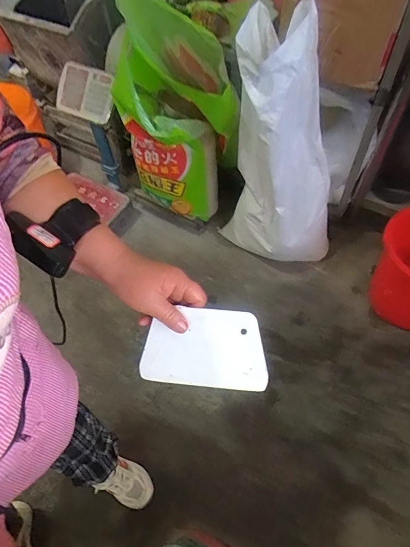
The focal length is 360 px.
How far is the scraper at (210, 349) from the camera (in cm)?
42.3
